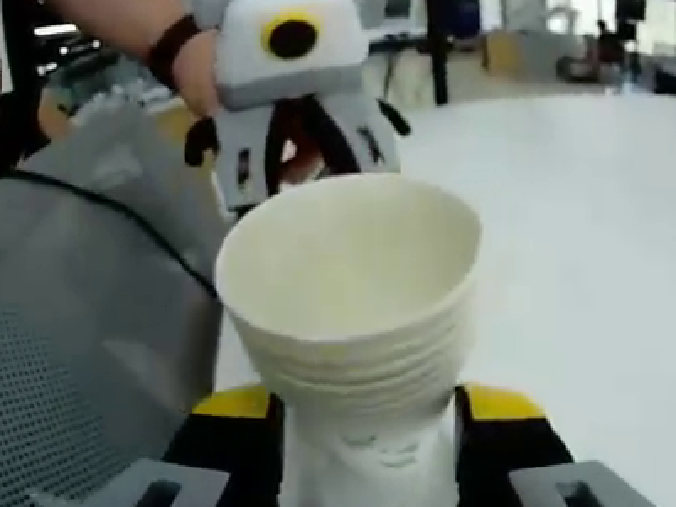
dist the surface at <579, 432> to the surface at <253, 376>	176 millimetres
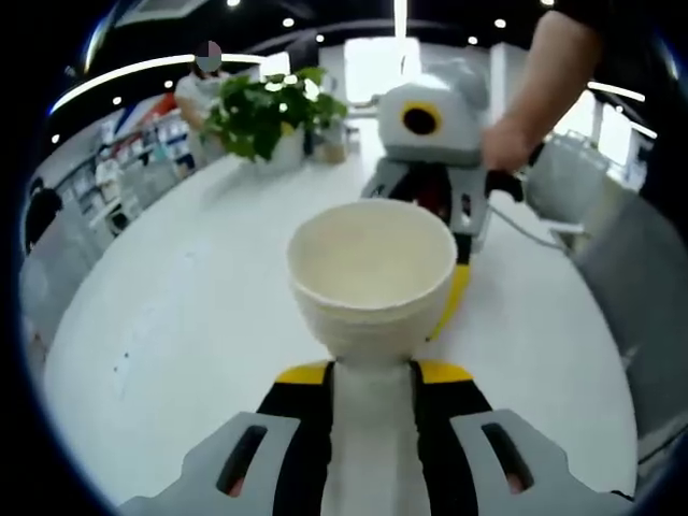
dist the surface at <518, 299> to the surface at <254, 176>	662 millimetres
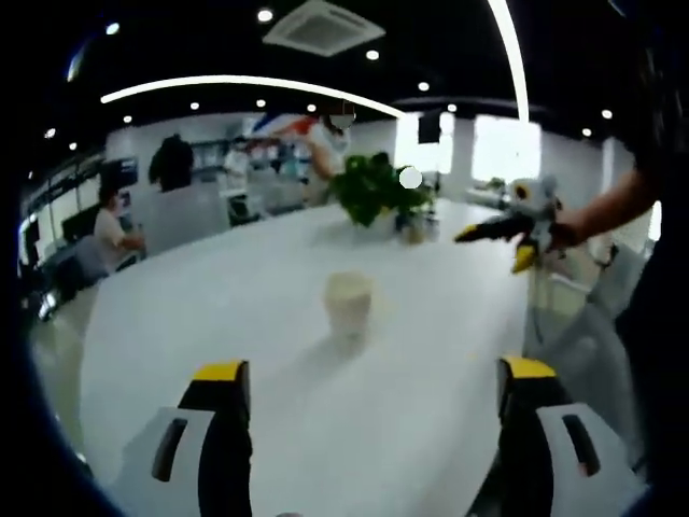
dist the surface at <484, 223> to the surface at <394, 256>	374 millimetres
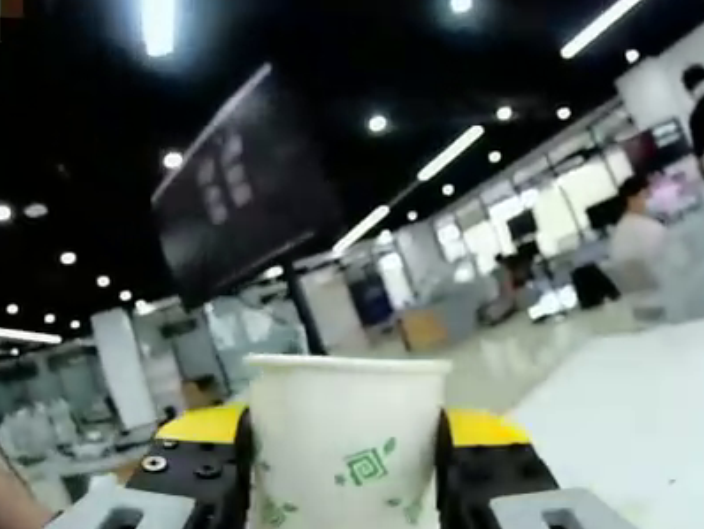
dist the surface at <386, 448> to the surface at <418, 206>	5962 millimetres
